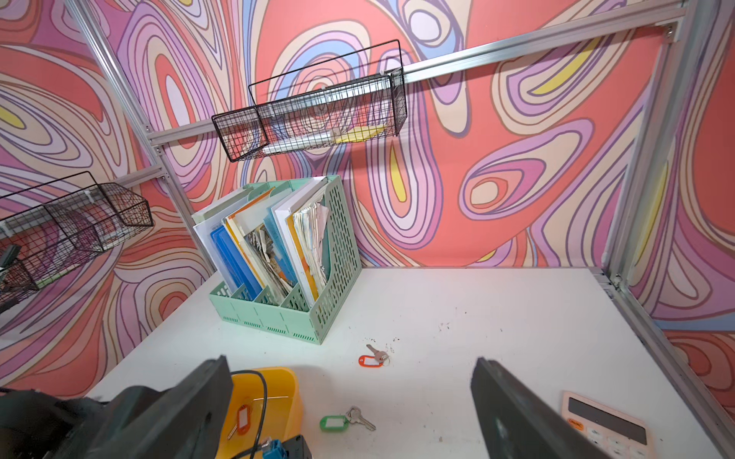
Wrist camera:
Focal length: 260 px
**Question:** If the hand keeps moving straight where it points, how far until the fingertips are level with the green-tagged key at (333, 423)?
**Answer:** About 186 millimeters

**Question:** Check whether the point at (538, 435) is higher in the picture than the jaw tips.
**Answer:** No

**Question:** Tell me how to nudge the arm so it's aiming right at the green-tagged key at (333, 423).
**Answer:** Left 38 millimeters and down 373 millimeters

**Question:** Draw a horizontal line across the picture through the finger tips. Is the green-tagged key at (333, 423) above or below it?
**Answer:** Below

